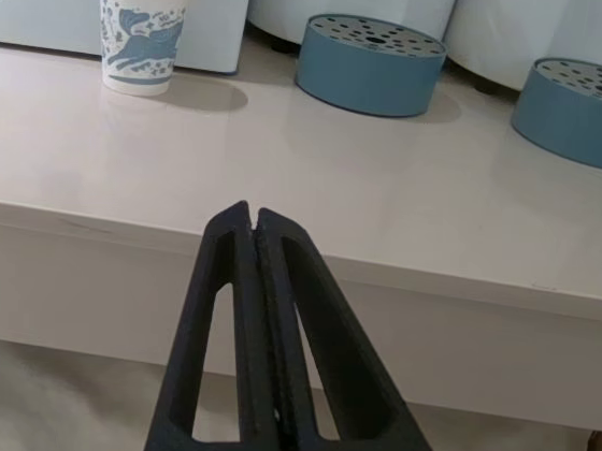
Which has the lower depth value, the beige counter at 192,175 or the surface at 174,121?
The beige counter at 192,175
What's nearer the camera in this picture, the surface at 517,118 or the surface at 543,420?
The surface at 543,420
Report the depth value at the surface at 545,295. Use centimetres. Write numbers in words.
Forty centimetres
